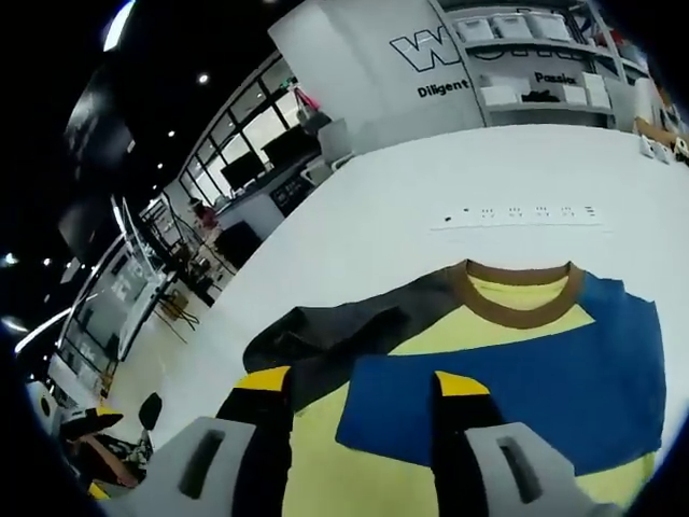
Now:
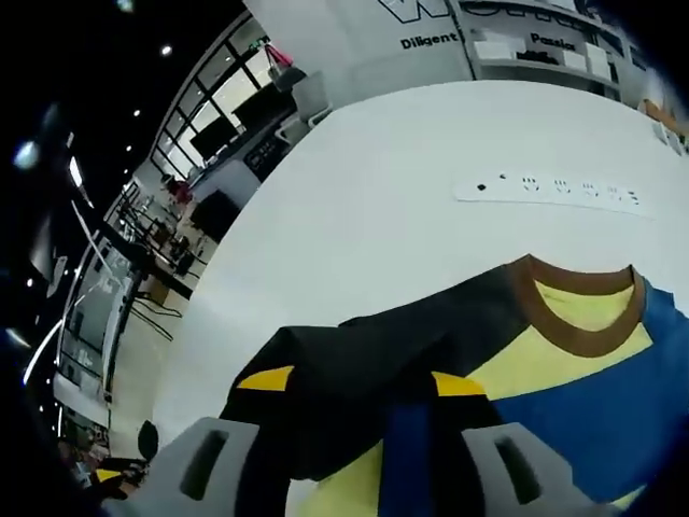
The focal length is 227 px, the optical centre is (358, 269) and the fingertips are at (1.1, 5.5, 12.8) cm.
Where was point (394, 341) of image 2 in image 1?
[364, 314]
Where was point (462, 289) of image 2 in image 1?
[415, 283]
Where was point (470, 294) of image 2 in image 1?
[419, 286]
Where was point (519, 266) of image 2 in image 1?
[458, 268]
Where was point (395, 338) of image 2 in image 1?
[366, 312]
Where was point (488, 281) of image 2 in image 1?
[432, 278]
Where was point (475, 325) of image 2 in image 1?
[419, 305]
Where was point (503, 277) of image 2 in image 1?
[444, 275]
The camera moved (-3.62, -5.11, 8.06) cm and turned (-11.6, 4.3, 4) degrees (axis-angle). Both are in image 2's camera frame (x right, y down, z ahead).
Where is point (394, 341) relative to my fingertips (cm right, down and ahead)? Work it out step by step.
Match in image 1: (364, 314)
Lens distortion: small
Without the rotation = (364, 314) rotated by (11.6, -4.3, -4) degrees = (348, 268)
Disparity in y = 268 - 341 = -73 px
Pixels from centre = 268 - 269 = -1 px
Depth = (focal length * move down - pixels from centre * move ahead) / disparity = (227 * (-5.11) - (-1) * 8.06) / (-73) = (-1159.97 - (-8.06)) / (-73) = -1151.91 / (-73) = 15.8 cm
Right of the camera ~ 2.6 cm
Down from the camera ~ 5.2 cm
From the fingertips = (right, down, depth) - fingertips = (2.6, 5.2, 15.8) - (1.1, 5.5, 12.8) = (1.5, -0.3, 3.0) cm
Would closing now pinch that exact spot? no
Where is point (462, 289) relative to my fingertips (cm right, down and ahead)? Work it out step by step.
Match in image 1: (415, 283)
Lens distortion: too large to triangulate
Depth by eye ~ 15.6 cm
Right of the camera ~ 7.7 cm
Down from the camera ~ 1.4 cm
From the fingertips = (right, down, depth) - fingertips = (7.7, 1.4, 15.6) - (1.1, 5.5, 12.8) = (6.6, -4.1, 2.8) cm
Would closing now pinch that exact spot? no
